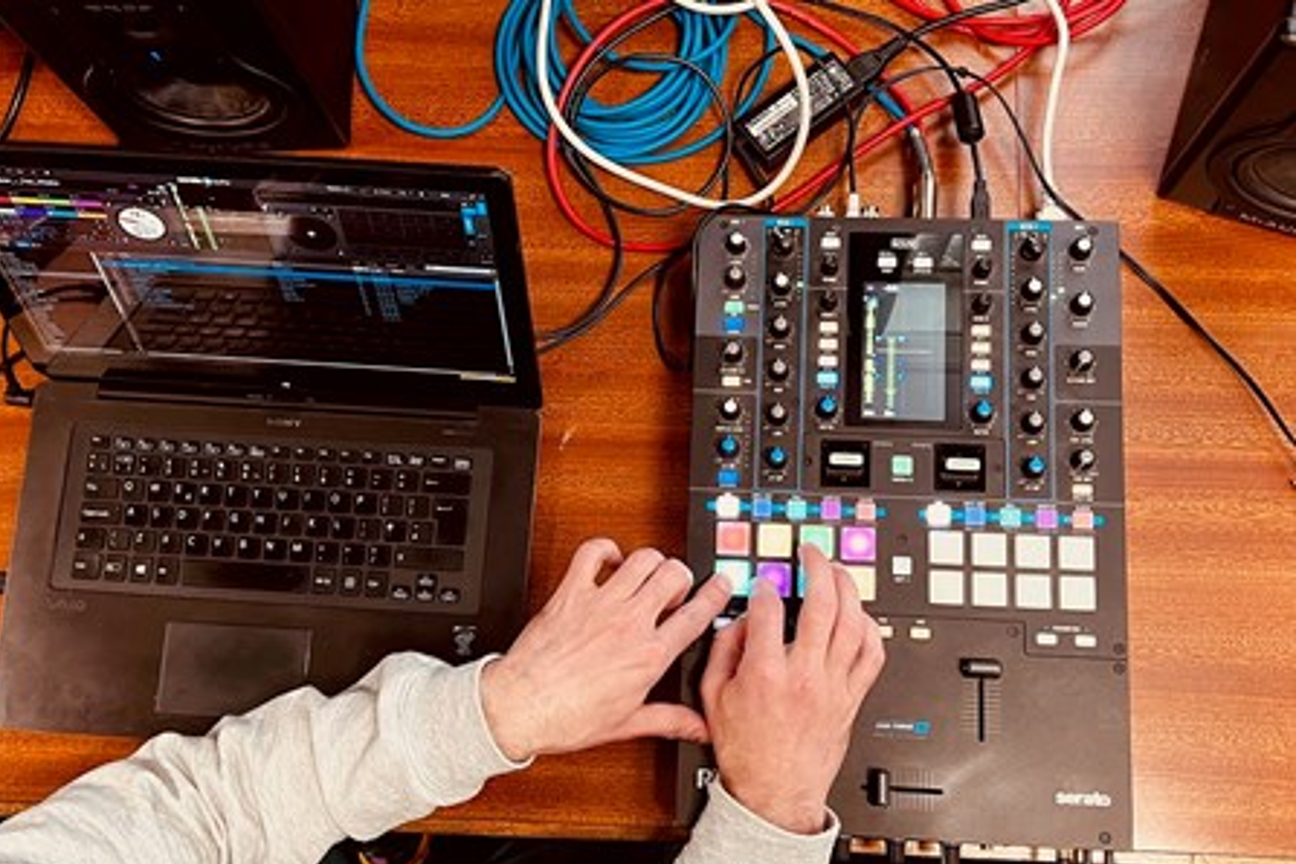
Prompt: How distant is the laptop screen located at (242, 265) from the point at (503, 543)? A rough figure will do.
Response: 23 cm

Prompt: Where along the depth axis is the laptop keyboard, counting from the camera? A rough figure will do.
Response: 128 cm

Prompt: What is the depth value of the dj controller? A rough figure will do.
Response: 123 cm

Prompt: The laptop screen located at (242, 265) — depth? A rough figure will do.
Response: 120 cm

